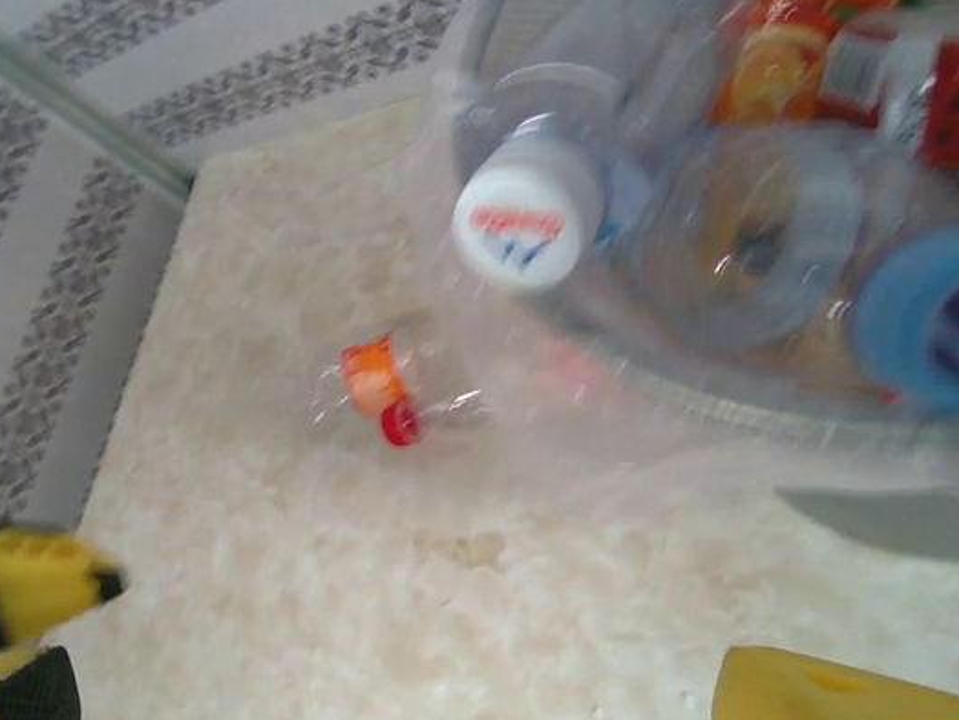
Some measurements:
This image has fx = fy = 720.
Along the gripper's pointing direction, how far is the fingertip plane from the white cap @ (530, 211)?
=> 4 in
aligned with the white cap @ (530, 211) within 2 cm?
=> no
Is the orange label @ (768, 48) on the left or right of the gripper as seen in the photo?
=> right
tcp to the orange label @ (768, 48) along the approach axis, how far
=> 9 in
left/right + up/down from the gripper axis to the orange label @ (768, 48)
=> right 6 in / up 3 in
